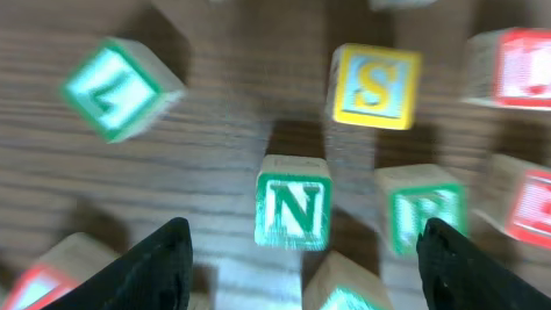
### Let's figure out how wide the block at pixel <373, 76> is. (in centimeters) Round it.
It's about 3 cm across.

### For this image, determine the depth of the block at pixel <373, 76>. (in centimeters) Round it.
I'd estimate 15 cm.

